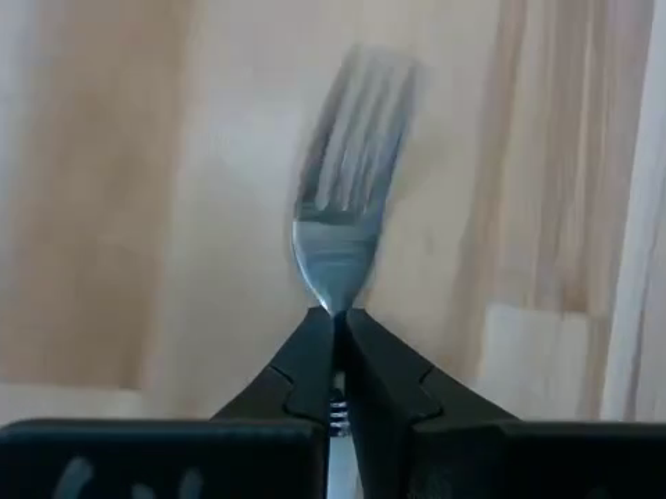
1. Point [85, 250] and point [637, 72]: how much farther off is the second one?
4.2 cm
2. I want to know how far point [439, 158] is from point [32, 205].
9.6 cm
3. Who's closer to the camera, point [32, 205] or the silver-headed fork @ [342, 208]?
Point [32, 205]
4. Is the gap between the camera and point [594, 187] smaller than 30 cm? Write 1 for yes and 0 for no.
1
5. Compute the depth of point [439, 158] in camera coordinates.
11.8 cm
6. What's the range from the camera to point [122, 269]?
9.6 cm
